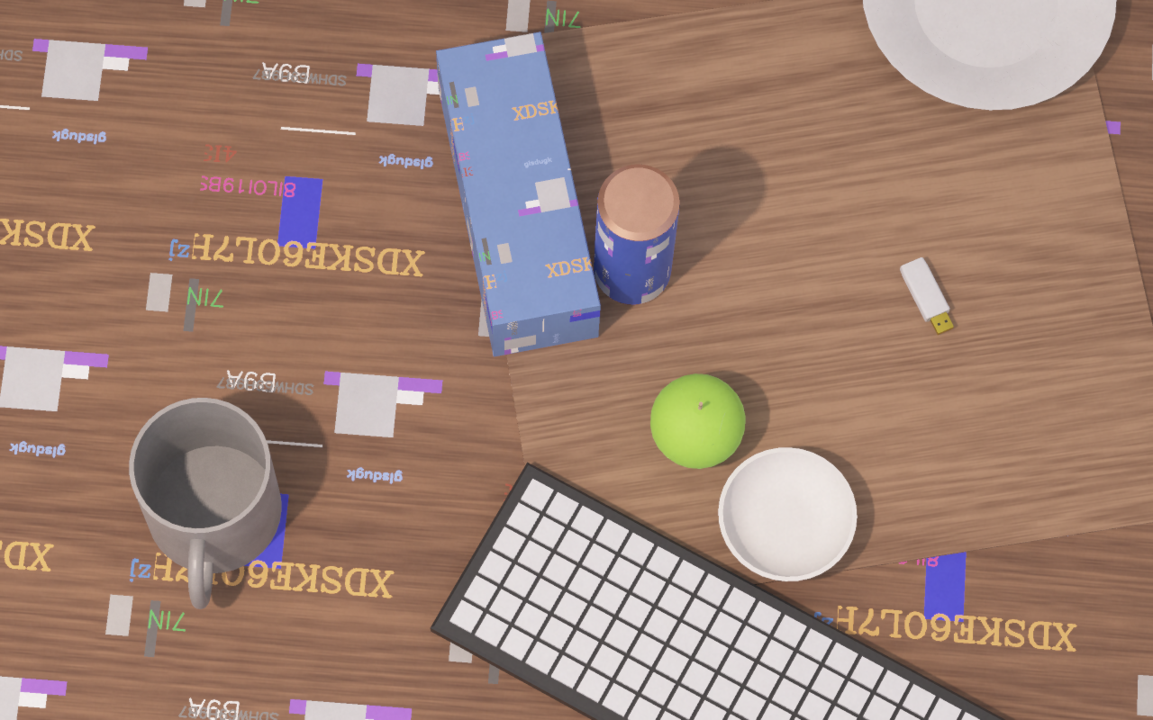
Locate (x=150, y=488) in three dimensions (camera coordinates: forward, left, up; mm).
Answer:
(2186, 283, -85)

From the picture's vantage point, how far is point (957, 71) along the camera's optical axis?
7.525ft

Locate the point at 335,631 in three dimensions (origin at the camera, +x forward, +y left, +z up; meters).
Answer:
(2.173, 0.159, -0.179)

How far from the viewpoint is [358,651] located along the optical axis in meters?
2.17

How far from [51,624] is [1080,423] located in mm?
701

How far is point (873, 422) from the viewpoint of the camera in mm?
2221

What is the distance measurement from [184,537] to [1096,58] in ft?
2.35

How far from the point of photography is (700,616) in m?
2.16

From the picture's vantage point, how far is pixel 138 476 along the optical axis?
6.967ft

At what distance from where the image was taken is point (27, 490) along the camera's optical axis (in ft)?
7.22

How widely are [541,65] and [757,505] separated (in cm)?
33.1

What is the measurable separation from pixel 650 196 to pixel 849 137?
0.22 meters

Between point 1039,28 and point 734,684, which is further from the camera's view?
point 1039,28

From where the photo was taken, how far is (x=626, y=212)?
2.12m

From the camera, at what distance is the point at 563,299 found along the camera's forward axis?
2.17m

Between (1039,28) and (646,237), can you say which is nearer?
(646,237)
